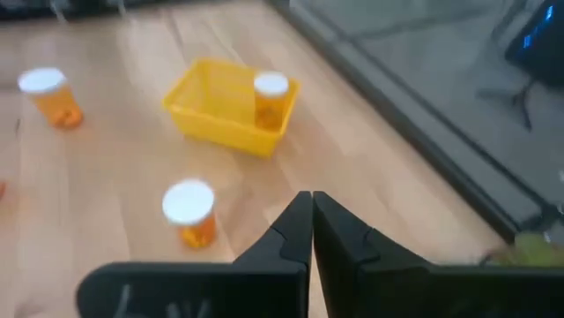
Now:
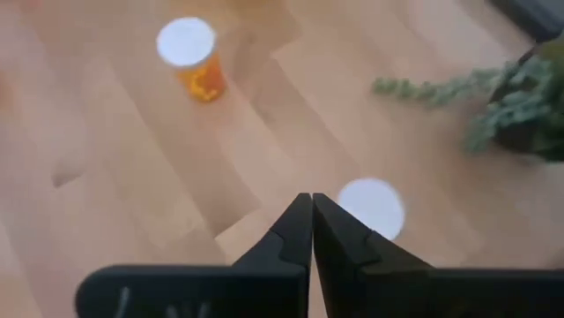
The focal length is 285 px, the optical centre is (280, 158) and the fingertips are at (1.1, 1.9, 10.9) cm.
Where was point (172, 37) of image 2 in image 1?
[176, 198]
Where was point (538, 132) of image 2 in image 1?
out of view
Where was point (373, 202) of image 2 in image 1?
out of view
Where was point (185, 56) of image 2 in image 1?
[185, 213]
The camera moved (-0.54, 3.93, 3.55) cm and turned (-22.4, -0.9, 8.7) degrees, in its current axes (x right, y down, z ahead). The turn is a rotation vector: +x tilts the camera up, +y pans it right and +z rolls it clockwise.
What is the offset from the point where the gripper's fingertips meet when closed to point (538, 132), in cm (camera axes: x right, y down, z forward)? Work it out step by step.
Same point in image 1: out of view, so can't triangulate
Estimated depth ≈ 21.2 cm
Right of the camera ≈ 19.5 cm
Down from the camera ≈ -1.9 cm
From the fingertips = (right, down, depth) − fingertips = (19.5, -1.9, 21.2) − (1.1, 1.9, 10.9) = (18.4, -3.8, 10.3) cm
If I closed now, would that point be between the fingertips? no
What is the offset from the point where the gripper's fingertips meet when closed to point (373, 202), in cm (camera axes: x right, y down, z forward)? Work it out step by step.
Same point in image 1: out of view, so can't triangulate
Estimated depth ≈ 18.4 cm
Right of the camera = (x − centre x) × depth / focal length = (373 − 280) × 18.4 / 285 = 6.0 cm
Down from the camera = (y − centre y) × depth / focal length = (202 − 158) × 18.4 / 285 = 2.8 cm
From the fingertips = (right, down, depth) − fingertips = (6.0, 2.8, 18.4) − (1.1, 1.9, 10.9) = (4.9, 0.9, 7.5) cm
If I closed now, would that point be between the fingertips? no
